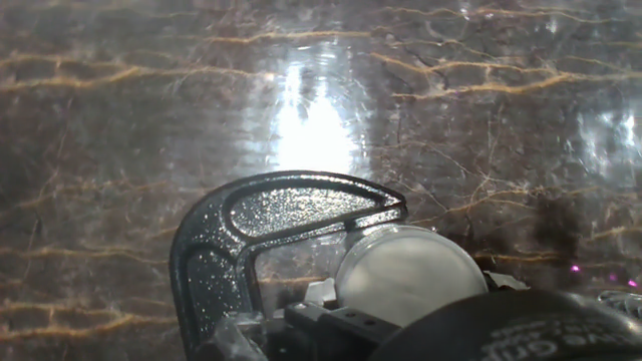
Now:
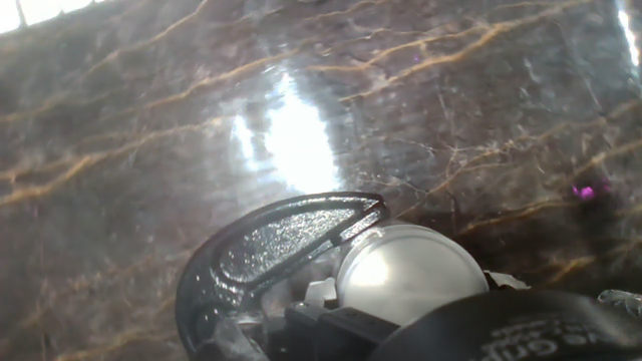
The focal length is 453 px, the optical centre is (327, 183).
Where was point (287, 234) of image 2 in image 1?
[303, 203]
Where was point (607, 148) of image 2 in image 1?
[629, 223]
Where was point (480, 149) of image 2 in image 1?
[511, 185]
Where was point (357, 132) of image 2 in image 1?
[399, 131]
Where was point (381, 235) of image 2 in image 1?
[396, 230]
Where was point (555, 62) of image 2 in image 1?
[605, 126]
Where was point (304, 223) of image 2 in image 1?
[323, 198]
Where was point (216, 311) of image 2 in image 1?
[212, 254]
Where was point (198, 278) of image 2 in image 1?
[206, 217]
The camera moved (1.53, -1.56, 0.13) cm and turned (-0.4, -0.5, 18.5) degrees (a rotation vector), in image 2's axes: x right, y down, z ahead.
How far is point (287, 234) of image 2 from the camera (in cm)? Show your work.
In image 1: (303, 203)
Lens distortion: small
With the camera's turn undone = (303, 203) rotated by (0.4, 0.5, -18.5) degrees = (314, 206)
Parallax in y = 206 - 234 = -28 px
Pixels from centre = 206 - 183 = 23 px
Depth = (focal length * move down - pixels from centre * move ahead) / parallax = (453 * (-1.56) - 23 * 0.13) / (-28) = (-706.68 - 2.99) / (-28) = -709.67 / (-28) = 25.3 cm
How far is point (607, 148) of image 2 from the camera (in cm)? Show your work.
In image 1: (629, 223)
Lens distortion: small
With the camera's turn undone = (629, 223) rotated by (0.4, 0.5, -18.5) degrees = (631, 121)
Parallax in y = 121 - 148 = -27 px
Pixels from centre = 121 - 183 = -62 px
Depth = (focal length * move down - pixels from centre * move ahead) / parallax = (453 * (-1.56) - (-62) * 0.13) / (-27) = (-706.68 - (-8.06)) / (-27) = -698.62 / (-27) = 25.9 cm
